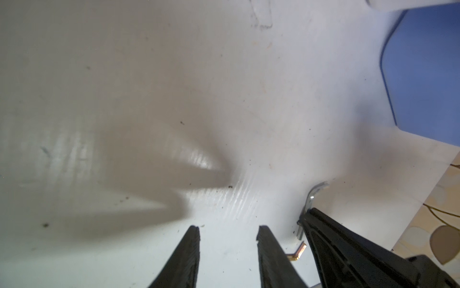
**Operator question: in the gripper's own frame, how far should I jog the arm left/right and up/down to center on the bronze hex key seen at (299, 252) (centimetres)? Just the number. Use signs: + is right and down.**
(8.7, 11.3)

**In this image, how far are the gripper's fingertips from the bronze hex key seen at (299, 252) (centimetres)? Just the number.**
15.5

